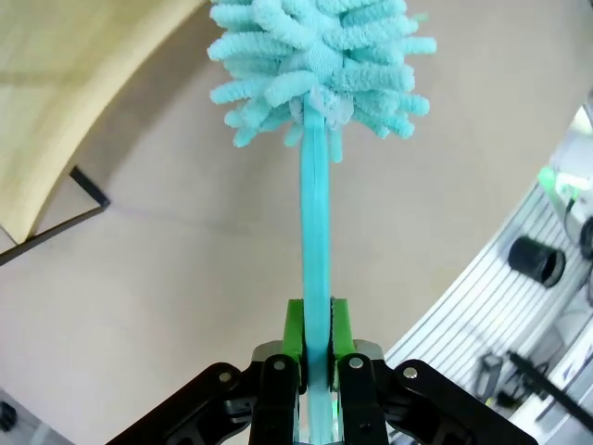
<question>Estimate how far from the lens the handle at 315,240 is. Roughly is fine. Say it as you would aloud.</question>
<answer>One hundred fifteen millimetres.</answer>
<question>What's the distance from my viewpoint to pixel 252,349? Roughly is fine. Say it as you would aloud.</question>
<answer>Three hundred eighty-five millimetres.</answer>
<question>Checking: how far is pixel 551,192 from my camera right now? Roughly is fine. Say it as you would aloud.</question>
<answer>Five hundred fifty millimetres.</answer>
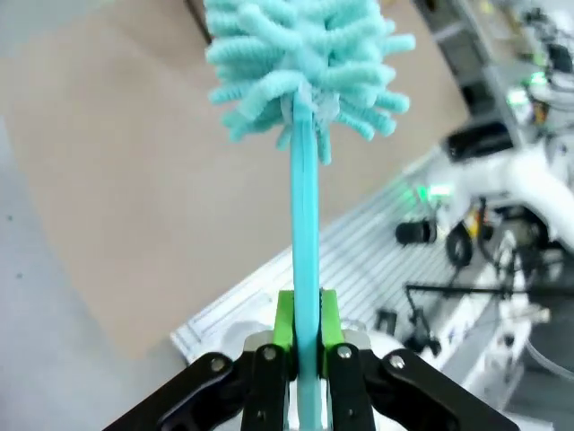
<question>Estimate how far from the lens pixel 135,220 is. Roughly is fine. Say it as you would aloud.</question>
<answer>Four hundred eighty-four millimetres.</answer>
<question>What's the distance from my viewpoint to the teal fluffy duster at 305,63? Roughly is fine. Say it as you would aloud.</question>
<answer>One hundred sixteen millimetres.</answer>
<question>Checking: how far is pixel 272,174 from my camera right now? Roughly is fine. Say it as you would aloud.</question>
<answer>Six hundred three millimetres.</answer>
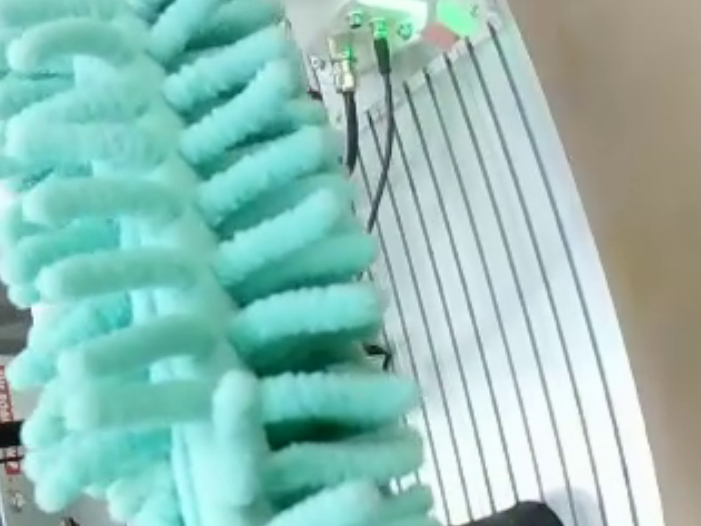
<question>Estimate how far from the lens pixel 495,61 is. Roughly is fine. Say it as you would aloud.</question>
<answer>Seven hundred eighteen millimetres.</answer>
<question>What's the distance from my viewpoint to pixel 23,513? Roughly is fine. Say it as you would aloud.</question>
<answer>Nine hundred twenty-four millimetres.</answer>
<question>Checking: how far is the fronds at 172,248 from my camera right now? Roughly is fine. Say it as you would aloud.</question>
<answer>One hundred twelve millimetres.</answer>
